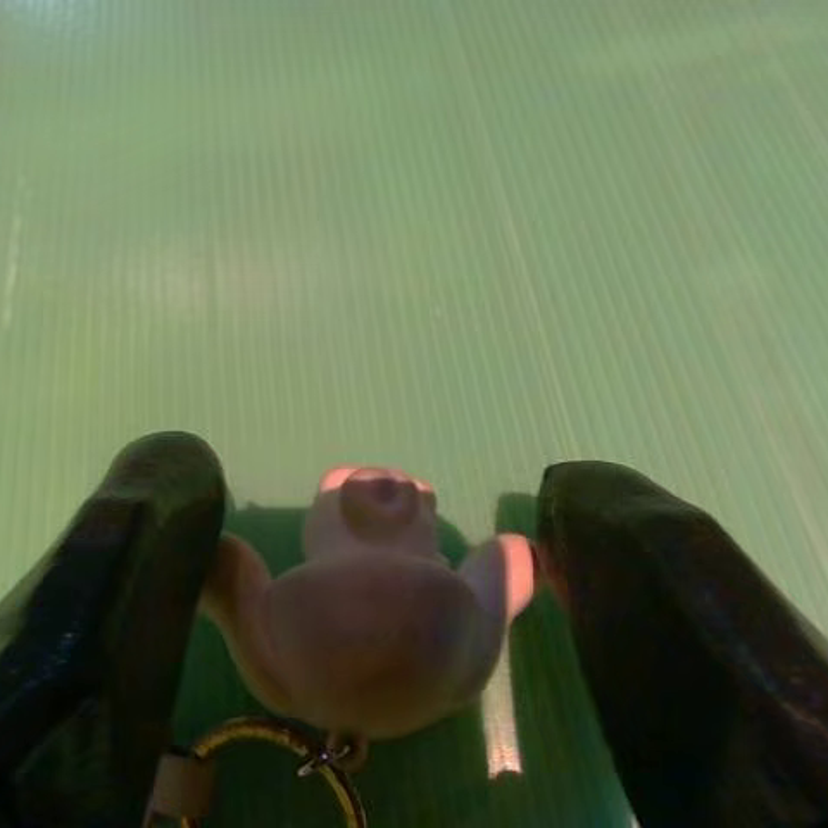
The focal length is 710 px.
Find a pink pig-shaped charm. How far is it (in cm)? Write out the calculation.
Location: (363, 623)
Edges: (230, 538), (493, 669)
Span in the image = √((493 - 230)² + (669 - 538)²) = 294 px
Physical span ≈ 4.0 cm
Distance = focal length × physical span / span in the image = 710 × 4.0 / 294 = 9.7 cm
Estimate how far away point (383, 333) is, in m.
0.131
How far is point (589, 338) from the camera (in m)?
0.129
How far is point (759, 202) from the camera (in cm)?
14.1
